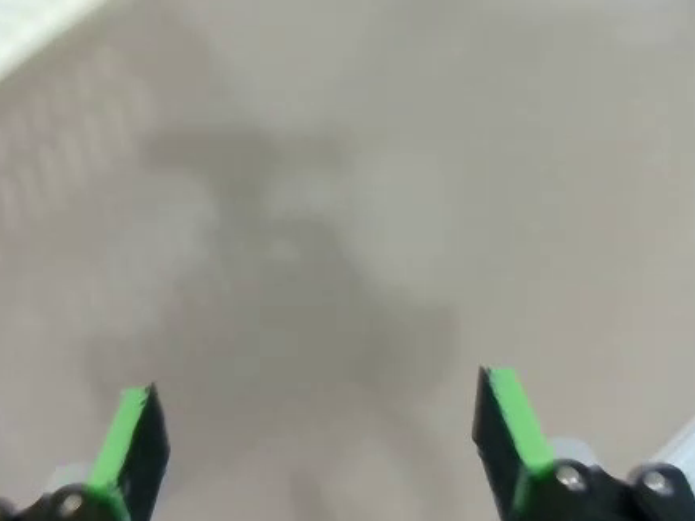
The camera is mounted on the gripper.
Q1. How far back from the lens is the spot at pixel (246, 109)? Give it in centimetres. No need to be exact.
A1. Looks like 23 cm.

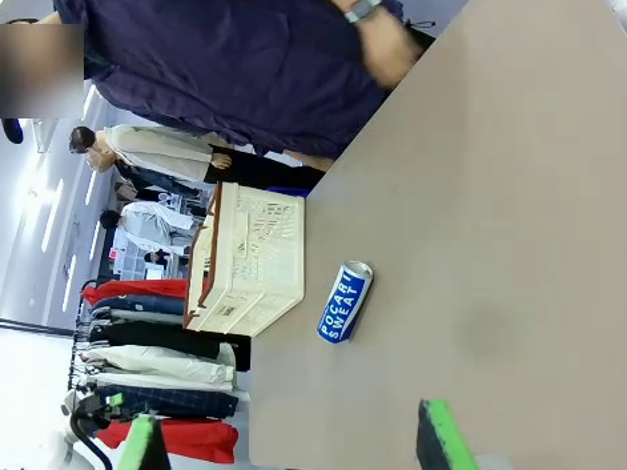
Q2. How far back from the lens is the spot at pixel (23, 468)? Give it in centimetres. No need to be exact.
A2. Looks like 220 cm.

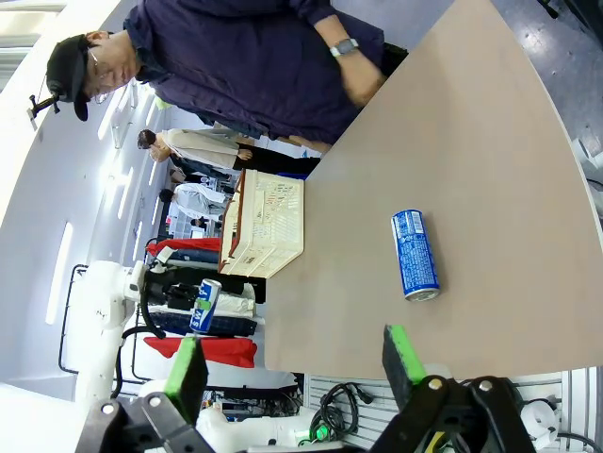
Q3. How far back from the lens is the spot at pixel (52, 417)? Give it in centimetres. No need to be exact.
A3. Looks like 149 cm.

